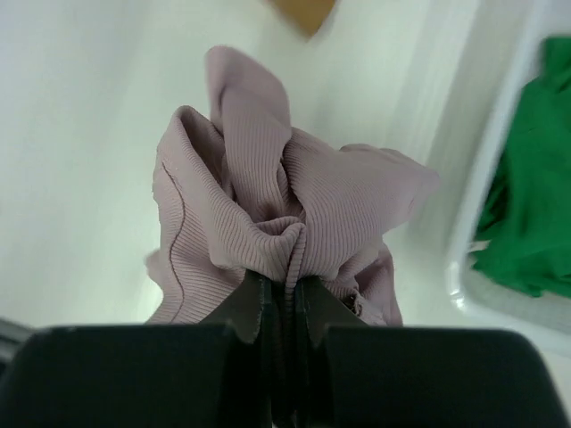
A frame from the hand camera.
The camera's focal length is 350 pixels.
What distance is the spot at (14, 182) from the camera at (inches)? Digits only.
14.5
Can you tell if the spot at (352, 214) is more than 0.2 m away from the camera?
no
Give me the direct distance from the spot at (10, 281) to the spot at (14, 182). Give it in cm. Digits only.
10.7
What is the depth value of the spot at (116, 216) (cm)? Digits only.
36.7
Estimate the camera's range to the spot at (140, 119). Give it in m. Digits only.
0.362
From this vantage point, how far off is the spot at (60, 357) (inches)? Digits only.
1.3
